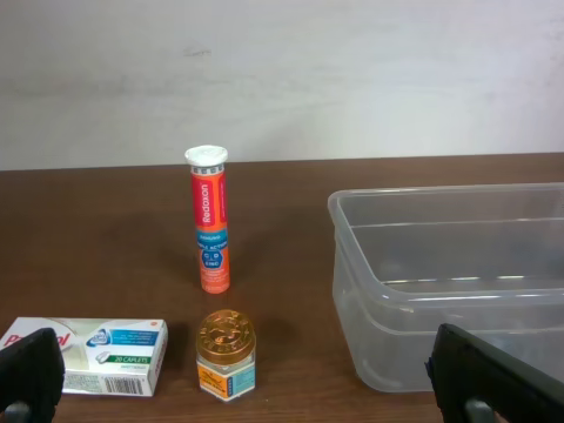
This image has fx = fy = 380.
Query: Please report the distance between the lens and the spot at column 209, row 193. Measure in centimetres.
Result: Around 29.7 centimeters
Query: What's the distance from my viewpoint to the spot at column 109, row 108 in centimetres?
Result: Around 55.4 centimeters
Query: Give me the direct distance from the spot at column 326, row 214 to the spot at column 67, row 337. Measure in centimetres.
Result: Around 31.8 centimeters
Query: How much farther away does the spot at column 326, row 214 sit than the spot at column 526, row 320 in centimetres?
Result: Around 25.4 centimeters
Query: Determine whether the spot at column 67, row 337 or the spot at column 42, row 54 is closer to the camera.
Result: The spot at column 67, row 337
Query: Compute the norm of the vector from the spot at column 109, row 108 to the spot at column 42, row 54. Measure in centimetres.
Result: Around 11.2 centimeters
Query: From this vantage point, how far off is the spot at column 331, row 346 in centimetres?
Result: Around 30.6 centimeters
